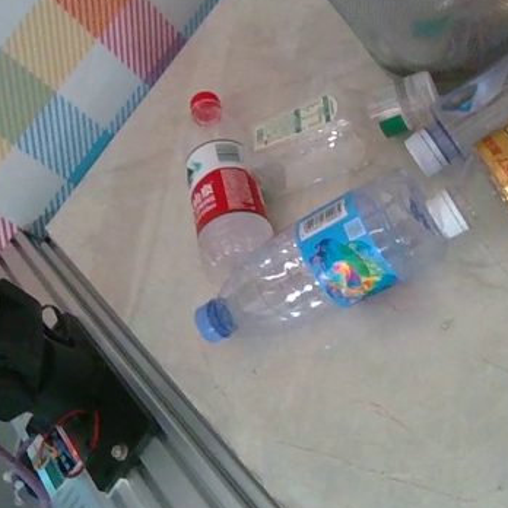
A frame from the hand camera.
how far ahead along the gripper direction is the red-label bottle located at column 224, row 193
It's 0.363 m.
Left/right offset of the red-label bottle located at column 224, row 193 with respect to the end effector?
0.033 m to the left, approximately.
Does the TCP fall short of the blue-label bottle located at column 333, row 266 after 0.2 m along its heading? Yes or no?
Yes
quick check: the blue-label bottle located at column 333, row 266 left or right of the tool tip
Right, judging by the image.
